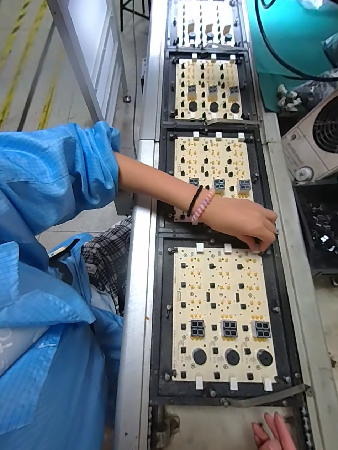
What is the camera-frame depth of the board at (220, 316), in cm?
35.3
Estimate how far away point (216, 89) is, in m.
0.517
